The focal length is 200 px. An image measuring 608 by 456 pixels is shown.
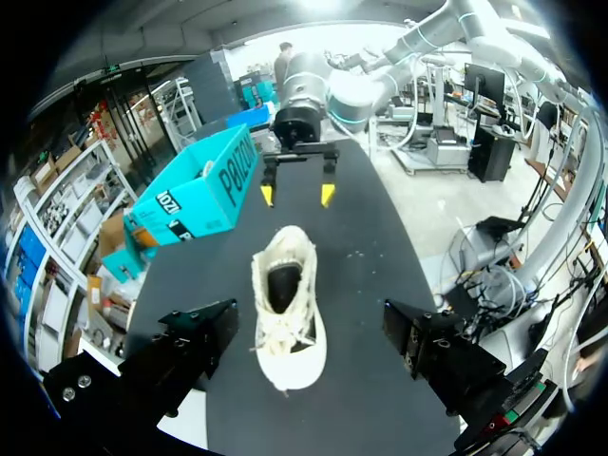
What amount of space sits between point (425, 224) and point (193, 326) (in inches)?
58.59

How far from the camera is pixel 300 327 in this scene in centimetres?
21.8

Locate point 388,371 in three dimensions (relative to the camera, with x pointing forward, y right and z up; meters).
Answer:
(0.213, 0.107, -0.190)

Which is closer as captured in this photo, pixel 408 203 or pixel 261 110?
pixel 261 110

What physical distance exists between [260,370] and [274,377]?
5.9 centimetres

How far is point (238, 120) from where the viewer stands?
4.291ft

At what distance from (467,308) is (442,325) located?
104.3cm

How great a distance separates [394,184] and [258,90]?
153.5 cm

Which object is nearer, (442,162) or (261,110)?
(261,110)

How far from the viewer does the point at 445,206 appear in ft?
4.399

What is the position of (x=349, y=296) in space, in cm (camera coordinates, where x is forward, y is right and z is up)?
(30.6, 6.3, -10.1)

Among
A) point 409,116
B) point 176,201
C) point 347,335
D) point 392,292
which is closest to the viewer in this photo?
point 347,335

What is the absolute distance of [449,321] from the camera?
6.2 centimetres

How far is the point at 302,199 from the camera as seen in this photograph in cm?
49.8

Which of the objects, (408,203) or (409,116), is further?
(409,116)

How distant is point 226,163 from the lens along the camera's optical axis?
0.459 m

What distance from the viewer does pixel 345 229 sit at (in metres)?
0.404

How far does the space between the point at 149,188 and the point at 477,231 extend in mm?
1404

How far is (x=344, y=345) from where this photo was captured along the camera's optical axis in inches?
10.02

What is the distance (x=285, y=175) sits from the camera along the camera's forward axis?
59.8 cm

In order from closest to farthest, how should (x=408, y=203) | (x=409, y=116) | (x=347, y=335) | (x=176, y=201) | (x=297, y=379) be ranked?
(x=297, y=379) → (x=347, y=335) → (x=176, y=201) → (x=408, y=203) → (x=409, y=116)

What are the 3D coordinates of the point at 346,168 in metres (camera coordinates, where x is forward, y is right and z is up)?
(0.564, 0.107, 0.191)

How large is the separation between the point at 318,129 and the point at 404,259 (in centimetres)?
27.3
